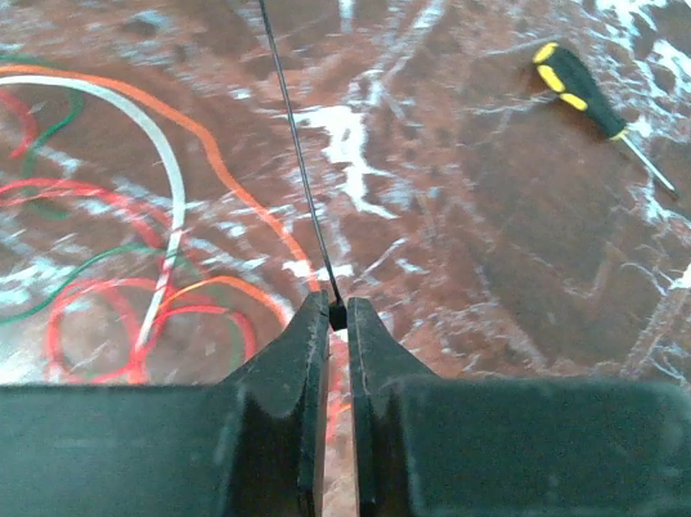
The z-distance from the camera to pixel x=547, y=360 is 0.351 m.
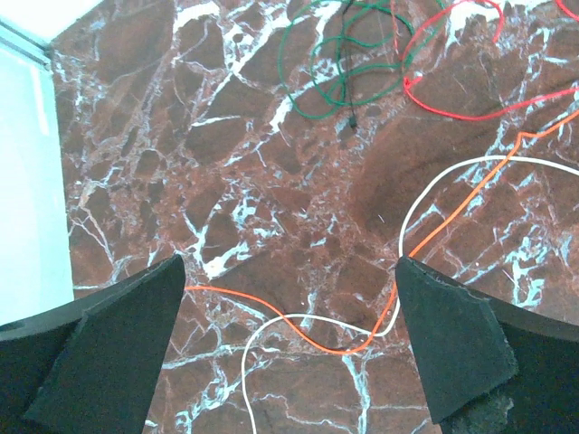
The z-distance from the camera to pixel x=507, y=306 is 0.090 m.
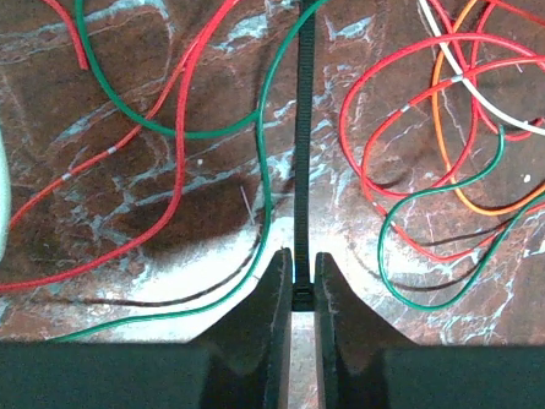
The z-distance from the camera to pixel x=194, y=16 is 0.138 m.
